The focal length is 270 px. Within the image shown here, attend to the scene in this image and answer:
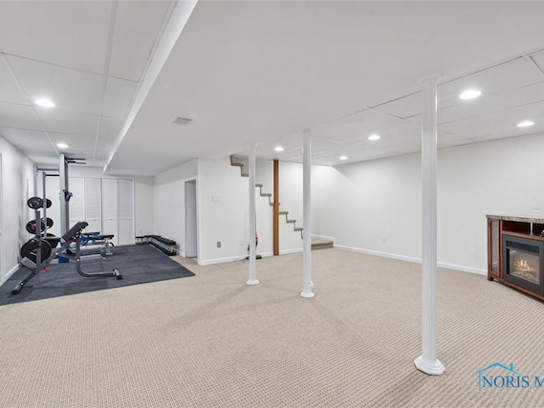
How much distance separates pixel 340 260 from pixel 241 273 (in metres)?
2.27

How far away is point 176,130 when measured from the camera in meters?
3.50

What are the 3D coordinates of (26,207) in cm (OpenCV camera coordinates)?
(-572, 9, 633)

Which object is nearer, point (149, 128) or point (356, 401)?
point (356, 401)

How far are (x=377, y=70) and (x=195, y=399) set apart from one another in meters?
2.59

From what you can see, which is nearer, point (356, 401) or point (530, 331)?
point (356, 401)

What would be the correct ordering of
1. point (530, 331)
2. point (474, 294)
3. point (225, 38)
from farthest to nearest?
point (474, 294) > point (530, 331) > point (225, 38)

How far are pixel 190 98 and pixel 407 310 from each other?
3291 millimetres

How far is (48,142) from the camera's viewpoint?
502 cm

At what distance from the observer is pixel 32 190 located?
22.5 feet

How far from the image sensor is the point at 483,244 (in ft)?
15.3

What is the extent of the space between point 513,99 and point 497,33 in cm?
168

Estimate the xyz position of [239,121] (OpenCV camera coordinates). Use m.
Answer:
(-0.38, -0.97, 3.19)

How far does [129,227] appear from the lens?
341 inches

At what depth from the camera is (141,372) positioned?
2.03m

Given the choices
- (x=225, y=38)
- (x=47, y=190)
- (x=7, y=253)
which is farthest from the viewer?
(x=47, y=190)

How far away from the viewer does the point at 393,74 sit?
2.03m

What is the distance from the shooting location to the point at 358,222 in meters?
6.78

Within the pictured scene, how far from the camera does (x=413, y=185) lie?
564 centimetres

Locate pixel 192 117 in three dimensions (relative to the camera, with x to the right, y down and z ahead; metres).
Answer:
(-0.88, -0.96, 2.99)

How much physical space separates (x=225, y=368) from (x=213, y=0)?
2.35 m

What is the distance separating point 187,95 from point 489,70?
8.14 feet

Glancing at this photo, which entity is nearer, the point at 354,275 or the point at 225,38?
the point at 225,38
